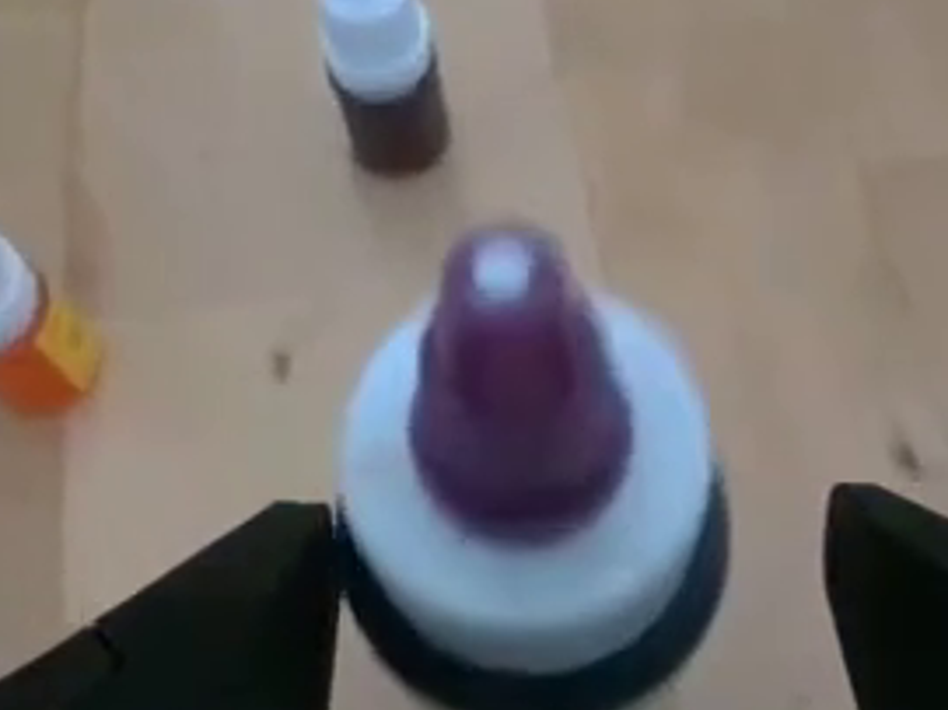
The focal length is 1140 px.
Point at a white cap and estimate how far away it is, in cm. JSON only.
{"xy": [376, 19], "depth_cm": 17.6}
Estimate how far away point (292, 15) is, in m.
0.23
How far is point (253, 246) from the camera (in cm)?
20.5
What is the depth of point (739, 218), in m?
0.20
